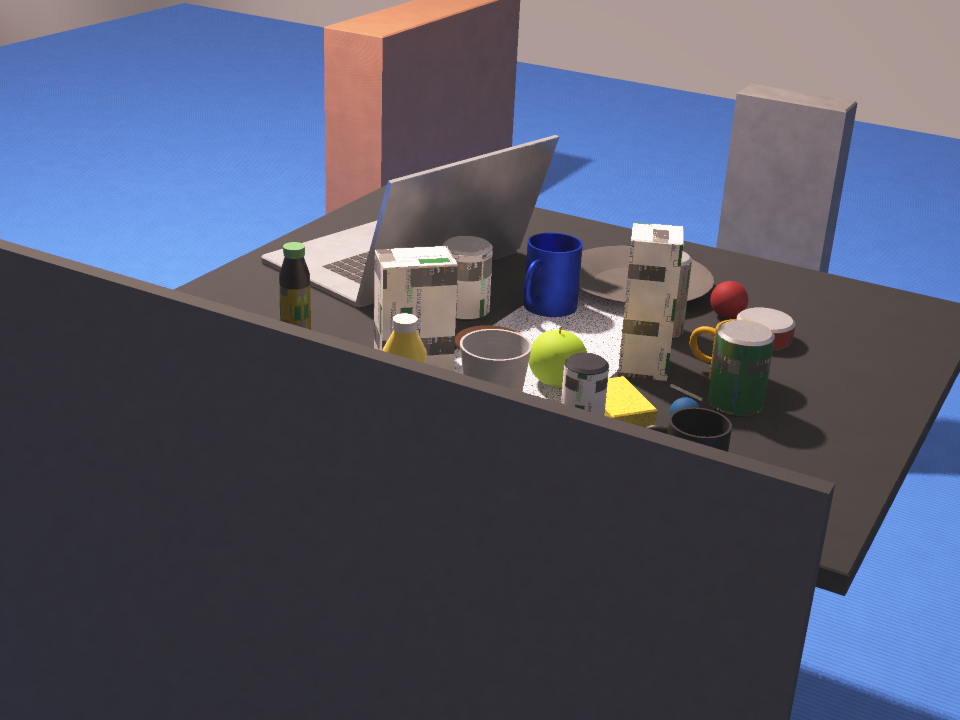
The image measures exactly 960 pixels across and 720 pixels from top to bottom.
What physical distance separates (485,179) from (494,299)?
0.606ft

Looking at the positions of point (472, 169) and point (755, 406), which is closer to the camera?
point (755, 406)

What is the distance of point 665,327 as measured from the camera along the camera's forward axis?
5.824 feet

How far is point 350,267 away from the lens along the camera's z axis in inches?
82.30

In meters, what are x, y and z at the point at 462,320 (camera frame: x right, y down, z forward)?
(-0.026, -0.059, 1.957)

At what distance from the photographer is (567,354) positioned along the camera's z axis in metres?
1.738

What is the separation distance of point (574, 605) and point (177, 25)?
6.424m

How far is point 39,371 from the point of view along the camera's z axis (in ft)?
5.047

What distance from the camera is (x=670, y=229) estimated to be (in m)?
1.770

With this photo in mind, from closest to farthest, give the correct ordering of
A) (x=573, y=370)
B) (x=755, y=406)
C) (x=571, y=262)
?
(x=573, y=370)
(x=755, y=406)
(x=571, y=262)

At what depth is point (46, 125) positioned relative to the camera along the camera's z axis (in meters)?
5.397

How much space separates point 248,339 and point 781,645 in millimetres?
605

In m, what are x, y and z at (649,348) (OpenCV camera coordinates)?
(0.231, -0.016, 1.792)

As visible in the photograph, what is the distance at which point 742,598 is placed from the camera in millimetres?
1176

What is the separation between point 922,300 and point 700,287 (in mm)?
363

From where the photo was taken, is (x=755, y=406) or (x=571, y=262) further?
(x=571, y=262)

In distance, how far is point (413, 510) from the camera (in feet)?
4.366

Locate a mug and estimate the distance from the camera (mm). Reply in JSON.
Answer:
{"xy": [552, 274], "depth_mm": 1953}

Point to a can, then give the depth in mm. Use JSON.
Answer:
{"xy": [472, 276], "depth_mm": 1924}
